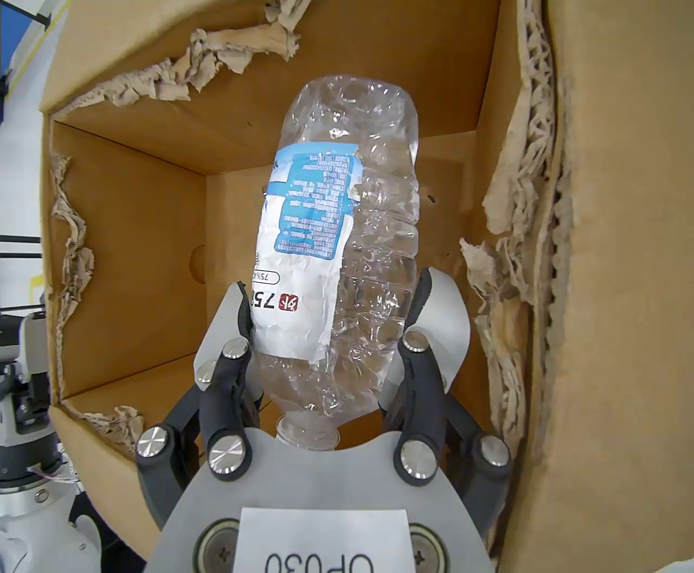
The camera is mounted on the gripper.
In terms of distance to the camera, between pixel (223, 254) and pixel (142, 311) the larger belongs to pixel (223, 254).
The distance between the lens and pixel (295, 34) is 11.6 cm.
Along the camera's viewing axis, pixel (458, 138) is 20.6 cm out.
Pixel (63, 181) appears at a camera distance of 18.8 cm.
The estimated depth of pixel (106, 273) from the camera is 22.1 cm.
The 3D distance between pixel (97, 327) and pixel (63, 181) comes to 12.2 cm.
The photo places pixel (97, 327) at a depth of 21.6 cm.
